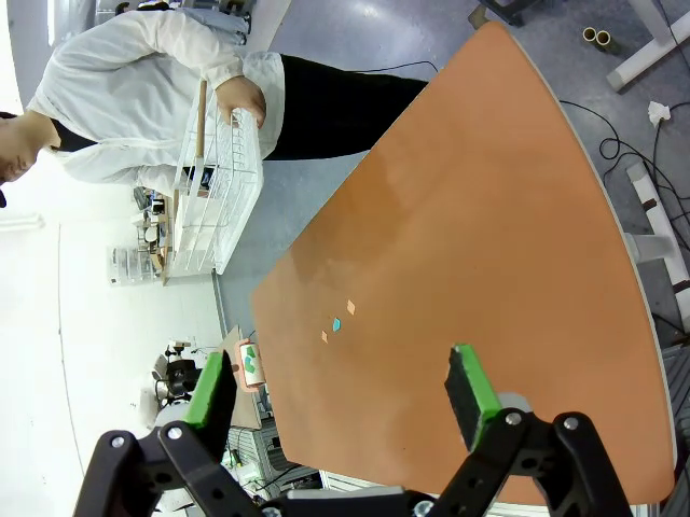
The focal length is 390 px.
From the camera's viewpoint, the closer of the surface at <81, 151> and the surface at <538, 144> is the surface at <538, 144>.
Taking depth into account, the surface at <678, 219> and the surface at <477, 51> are 82.8 cm apart.
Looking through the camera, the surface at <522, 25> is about 117.2 cm away.
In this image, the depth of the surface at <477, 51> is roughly 46.4 cm.
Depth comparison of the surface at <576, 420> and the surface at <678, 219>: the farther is the surface at <678, 219>.
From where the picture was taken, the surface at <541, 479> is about 8.9 cm away.
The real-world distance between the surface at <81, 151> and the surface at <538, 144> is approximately 95.3 cm.
